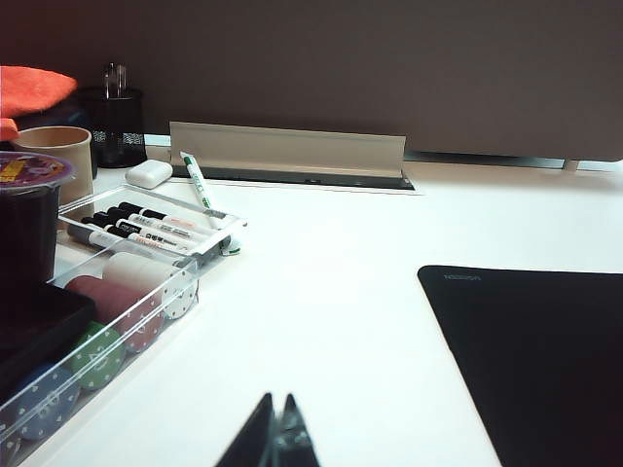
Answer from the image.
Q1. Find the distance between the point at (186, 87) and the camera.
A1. ~26.8 inches.

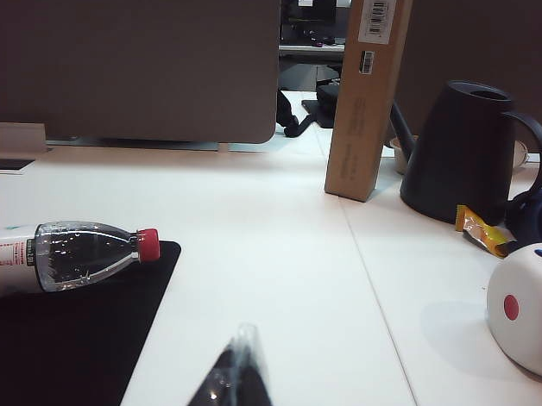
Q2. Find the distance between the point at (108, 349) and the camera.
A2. ~12.3 inches.

